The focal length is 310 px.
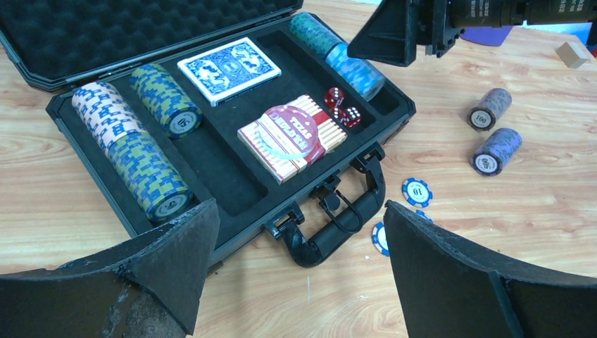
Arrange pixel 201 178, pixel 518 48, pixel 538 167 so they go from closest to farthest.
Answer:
1. pixel 201 178
2. pixel 538 167
3. pixel 518 48

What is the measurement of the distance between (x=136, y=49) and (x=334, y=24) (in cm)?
32.0

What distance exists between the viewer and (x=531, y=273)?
0.223 feet

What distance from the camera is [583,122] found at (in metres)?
0.532

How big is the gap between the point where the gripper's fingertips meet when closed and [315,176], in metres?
0.139

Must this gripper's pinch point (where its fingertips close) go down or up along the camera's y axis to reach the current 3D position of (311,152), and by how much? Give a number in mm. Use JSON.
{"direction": "up", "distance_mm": 36}

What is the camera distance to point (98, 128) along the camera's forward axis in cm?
25.3

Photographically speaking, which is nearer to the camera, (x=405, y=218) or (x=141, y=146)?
(x=405, y=218)

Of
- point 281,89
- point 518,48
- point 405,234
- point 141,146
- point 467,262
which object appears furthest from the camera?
point 518,48

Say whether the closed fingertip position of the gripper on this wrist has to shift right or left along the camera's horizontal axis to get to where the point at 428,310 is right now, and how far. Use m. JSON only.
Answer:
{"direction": "right", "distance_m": 0.042}

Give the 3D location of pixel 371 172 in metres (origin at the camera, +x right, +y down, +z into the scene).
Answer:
(0.071, 0.001, 0.324)

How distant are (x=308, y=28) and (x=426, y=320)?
36.4cm

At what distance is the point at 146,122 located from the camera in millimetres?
276

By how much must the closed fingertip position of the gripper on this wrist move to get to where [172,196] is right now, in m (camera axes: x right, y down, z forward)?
(-0.102, 0.002, 0.089)

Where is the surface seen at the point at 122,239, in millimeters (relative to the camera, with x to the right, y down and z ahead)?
(-165, 61, 273)

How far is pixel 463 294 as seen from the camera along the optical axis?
77 mm

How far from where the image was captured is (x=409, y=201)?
0.360 m

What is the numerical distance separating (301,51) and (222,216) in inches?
9.31

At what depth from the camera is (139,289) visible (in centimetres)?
7.6

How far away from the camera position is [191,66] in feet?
1.034

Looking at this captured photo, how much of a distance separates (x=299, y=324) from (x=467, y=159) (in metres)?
0.315

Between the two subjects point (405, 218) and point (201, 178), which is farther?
point (201, 178)

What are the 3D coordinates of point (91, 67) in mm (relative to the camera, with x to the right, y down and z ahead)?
(-210, -103, 297)

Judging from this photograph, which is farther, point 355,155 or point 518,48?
point 518,48

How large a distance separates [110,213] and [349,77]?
0.291 m

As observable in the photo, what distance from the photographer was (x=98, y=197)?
11.28 inches

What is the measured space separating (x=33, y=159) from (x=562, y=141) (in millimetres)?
712
